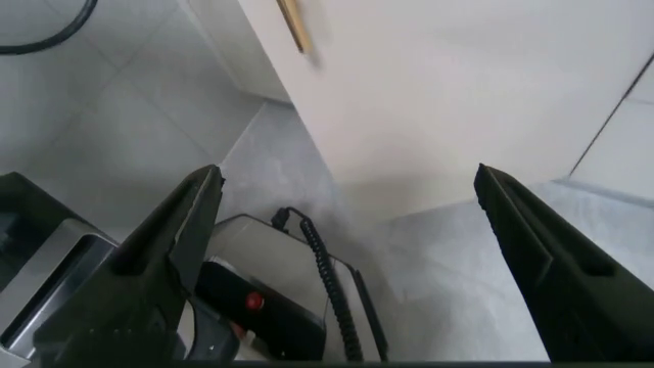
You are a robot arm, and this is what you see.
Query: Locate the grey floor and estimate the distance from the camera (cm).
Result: [153, 112], 80.5 cm
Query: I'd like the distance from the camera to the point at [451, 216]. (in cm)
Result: 70.8 cm
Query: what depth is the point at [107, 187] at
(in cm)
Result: 76.8 cm
